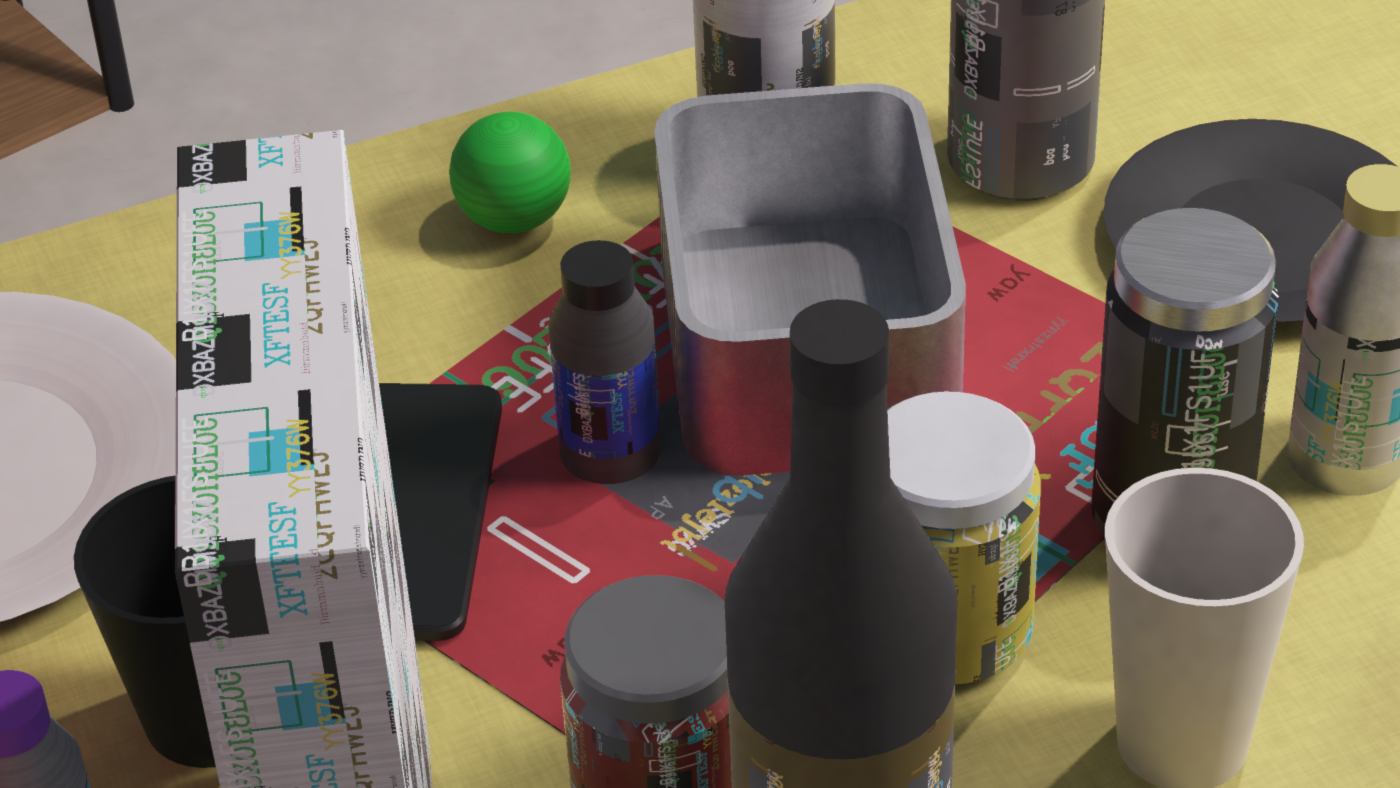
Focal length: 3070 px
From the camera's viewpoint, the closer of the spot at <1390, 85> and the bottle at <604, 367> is the bottle at <604, 367>.
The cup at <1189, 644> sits 1.11 meters from the camera.
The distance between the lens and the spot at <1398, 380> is 1.26 meters.
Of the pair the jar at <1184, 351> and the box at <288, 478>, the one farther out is the jar.
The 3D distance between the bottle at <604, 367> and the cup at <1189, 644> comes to 0.29 meters.
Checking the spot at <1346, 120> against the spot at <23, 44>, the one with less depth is the spot at <1346, 120>.
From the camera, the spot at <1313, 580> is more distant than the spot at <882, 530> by 0.30 meters.
